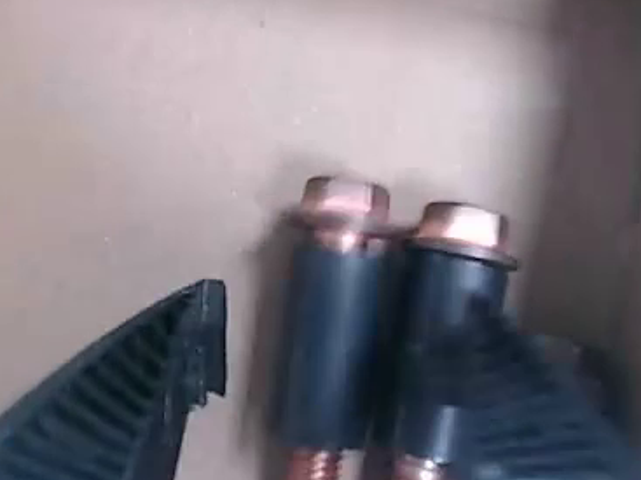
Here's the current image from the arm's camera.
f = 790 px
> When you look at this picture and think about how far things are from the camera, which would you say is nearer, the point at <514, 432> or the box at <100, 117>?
the point at <514, 432>
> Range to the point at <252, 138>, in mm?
170 millimeters
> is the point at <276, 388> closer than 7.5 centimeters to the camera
no
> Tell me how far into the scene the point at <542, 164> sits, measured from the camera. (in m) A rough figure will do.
0.17 meters
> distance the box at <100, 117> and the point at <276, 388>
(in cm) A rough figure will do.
7 centimeters
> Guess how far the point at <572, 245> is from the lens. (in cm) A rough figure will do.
17 centimeters
